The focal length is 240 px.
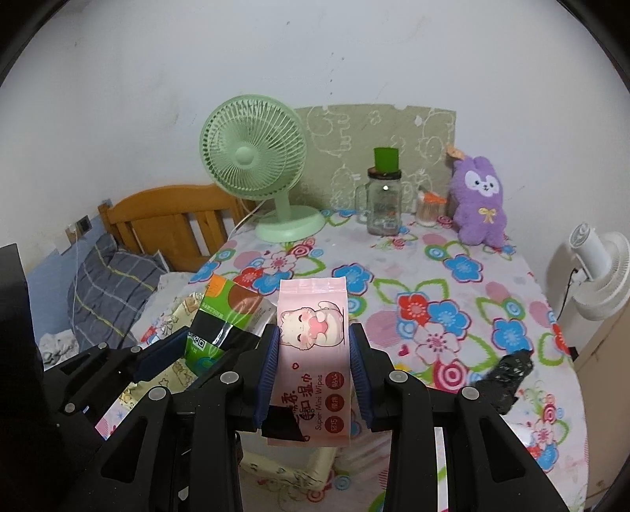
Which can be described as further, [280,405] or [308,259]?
[308,259]

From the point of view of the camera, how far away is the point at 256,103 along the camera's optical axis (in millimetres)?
334

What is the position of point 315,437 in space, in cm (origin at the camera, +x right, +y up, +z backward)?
(0.1, -8.0, -9.7)

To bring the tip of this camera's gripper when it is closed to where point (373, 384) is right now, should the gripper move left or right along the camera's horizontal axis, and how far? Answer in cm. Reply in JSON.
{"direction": "right", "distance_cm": 1.9}

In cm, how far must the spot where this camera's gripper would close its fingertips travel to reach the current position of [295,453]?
15.5

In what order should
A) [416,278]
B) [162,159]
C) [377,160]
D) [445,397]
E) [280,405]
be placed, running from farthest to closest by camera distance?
[162,159]
[377,160]
[416,278]
[280,405]
[445,397]

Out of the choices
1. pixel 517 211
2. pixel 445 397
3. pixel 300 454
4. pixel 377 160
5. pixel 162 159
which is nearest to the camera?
pixel 445 397

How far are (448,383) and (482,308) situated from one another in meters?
0.15

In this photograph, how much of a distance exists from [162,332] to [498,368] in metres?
0.38

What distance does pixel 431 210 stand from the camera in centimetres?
50.1

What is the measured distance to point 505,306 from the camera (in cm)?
30.2

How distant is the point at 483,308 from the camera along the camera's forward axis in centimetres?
30.9

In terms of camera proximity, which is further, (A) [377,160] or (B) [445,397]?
(A) [377,160]

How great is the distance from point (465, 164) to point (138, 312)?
1079mm

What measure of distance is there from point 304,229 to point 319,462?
0.48 meters

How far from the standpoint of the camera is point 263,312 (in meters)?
0.16

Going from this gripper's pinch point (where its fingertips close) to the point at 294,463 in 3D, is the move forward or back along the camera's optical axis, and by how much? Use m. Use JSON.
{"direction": "forward", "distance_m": 0.048}

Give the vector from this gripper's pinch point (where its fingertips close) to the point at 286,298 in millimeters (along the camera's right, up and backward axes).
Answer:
(-16, 20, -5)

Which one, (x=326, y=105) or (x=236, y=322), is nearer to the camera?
(x=236, y=322)

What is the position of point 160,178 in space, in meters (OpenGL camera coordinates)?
(-0.564, 0.339, -0.722)

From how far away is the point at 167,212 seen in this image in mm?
776

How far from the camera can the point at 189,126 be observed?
58.5cm

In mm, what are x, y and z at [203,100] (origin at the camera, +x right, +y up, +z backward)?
(-320, 494, -527)

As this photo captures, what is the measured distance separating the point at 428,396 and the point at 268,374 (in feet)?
0.20

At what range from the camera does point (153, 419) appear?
0.169 ft

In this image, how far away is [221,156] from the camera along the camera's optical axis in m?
0.40

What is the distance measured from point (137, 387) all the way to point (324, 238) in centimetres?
44.9
